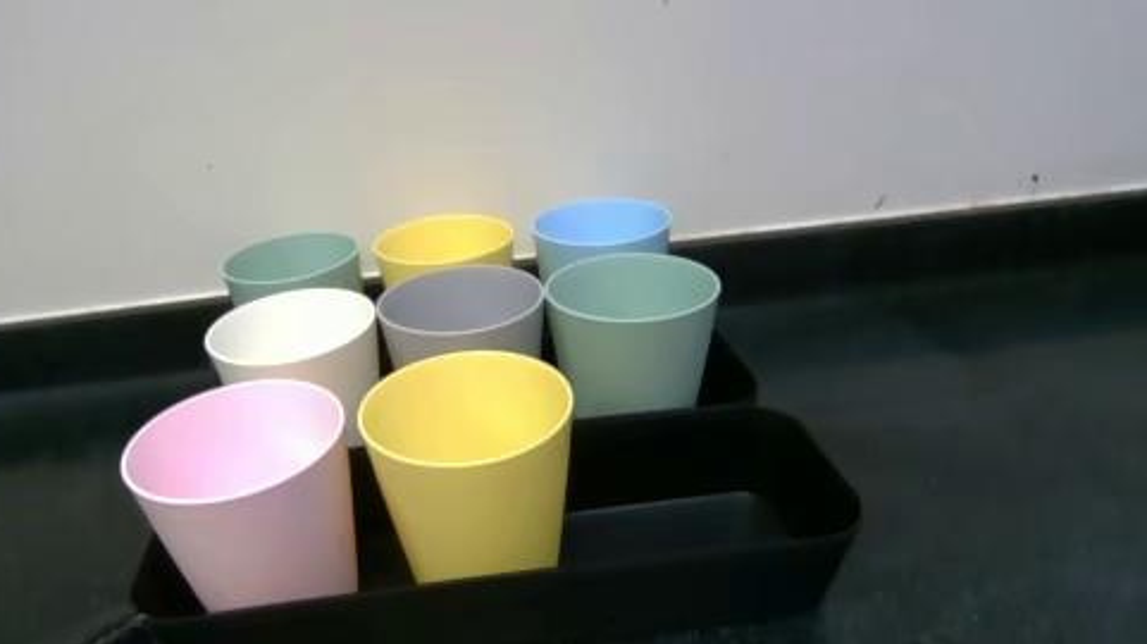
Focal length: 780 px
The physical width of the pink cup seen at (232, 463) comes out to 0.07 meters.
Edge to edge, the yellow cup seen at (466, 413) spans 0.06 meters.
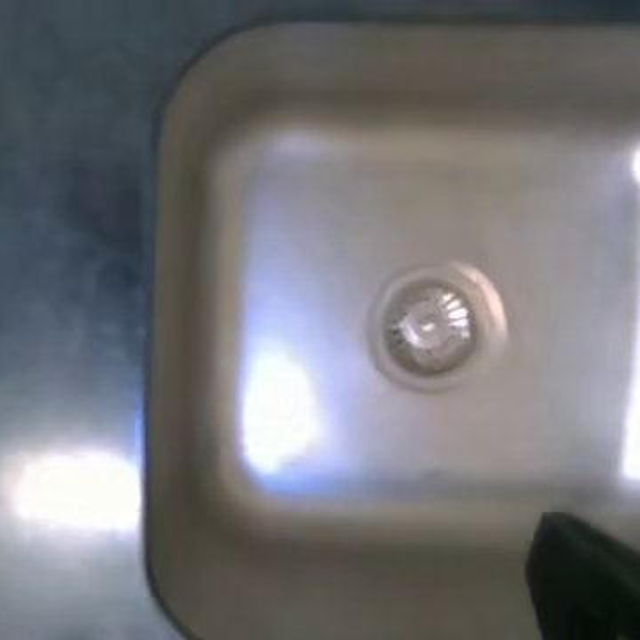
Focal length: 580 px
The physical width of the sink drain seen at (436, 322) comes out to 0.07 meters.
